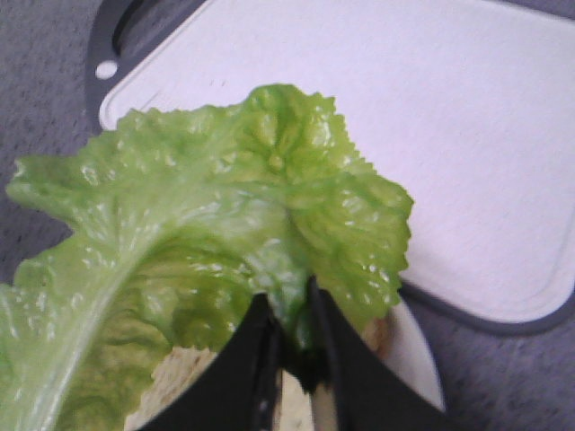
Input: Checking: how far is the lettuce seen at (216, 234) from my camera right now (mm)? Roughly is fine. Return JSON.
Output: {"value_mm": 121}
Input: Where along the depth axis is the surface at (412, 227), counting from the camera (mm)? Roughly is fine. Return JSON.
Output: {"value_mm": 239}
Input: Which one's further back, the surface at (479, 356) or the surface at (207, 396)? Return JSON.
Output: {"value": "surface at (479, 356)"}
